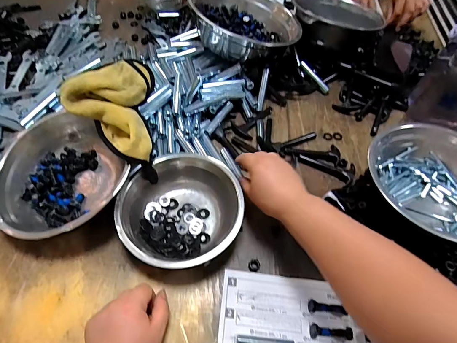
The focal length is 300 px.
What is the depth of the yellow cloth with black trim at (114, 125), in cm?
50.4
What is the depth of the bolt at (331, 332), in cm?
39.8
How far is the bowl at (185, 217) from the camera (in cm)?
45.7
